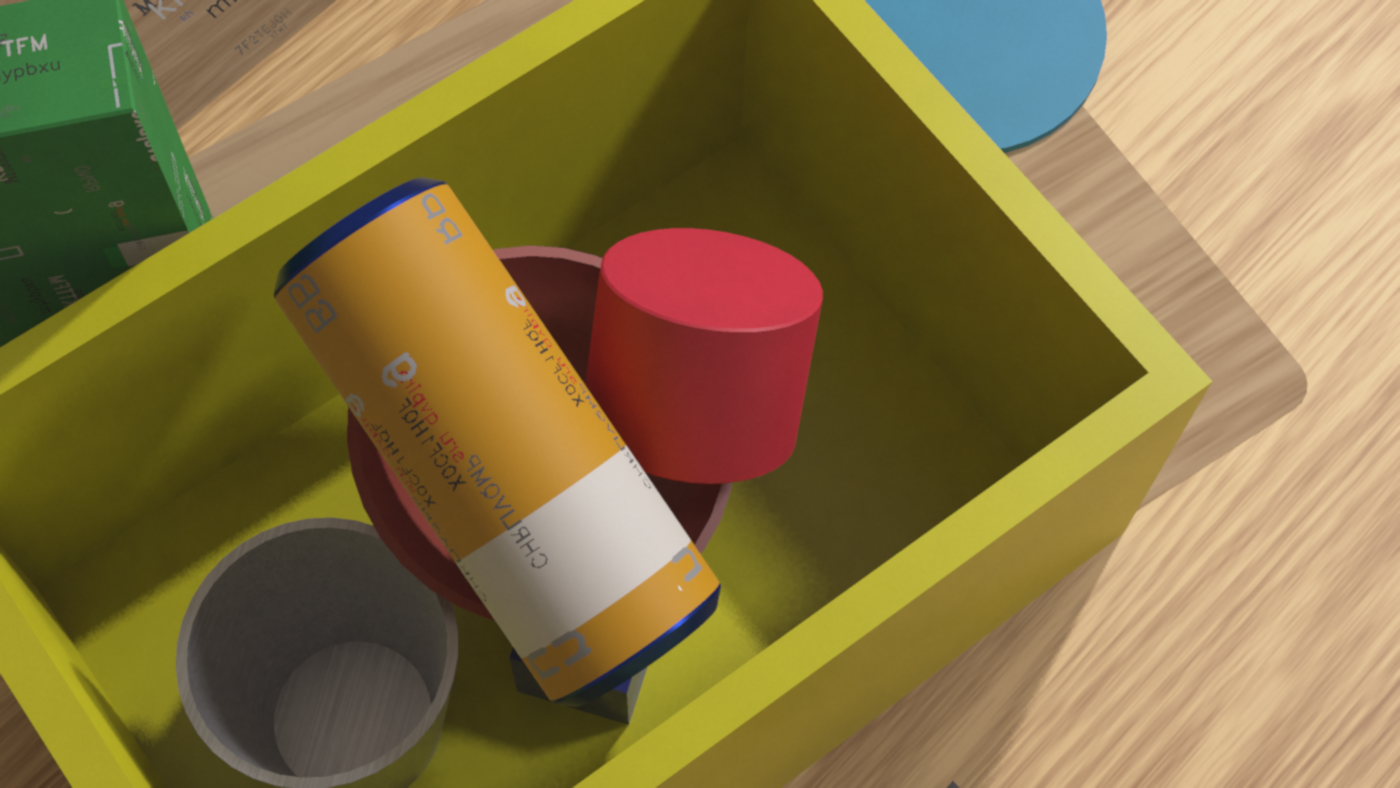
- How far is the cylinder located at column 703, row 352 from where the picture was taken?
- 53.6 cm
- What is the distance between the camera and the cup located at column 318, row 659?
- 64.8 cm
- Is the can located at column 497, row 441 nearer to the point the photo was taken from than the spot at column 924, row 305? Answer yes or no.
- yes
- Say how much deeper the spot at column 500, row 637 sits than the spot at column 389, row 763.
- 9.2 cm
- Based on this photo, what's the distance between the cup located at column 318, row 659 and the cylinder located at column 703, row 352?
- 18.7 cm
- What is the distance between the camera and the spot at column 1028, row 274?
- 59.5 cm
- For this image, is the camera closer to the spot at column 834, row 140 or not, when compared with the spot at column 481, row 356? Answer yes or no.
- no
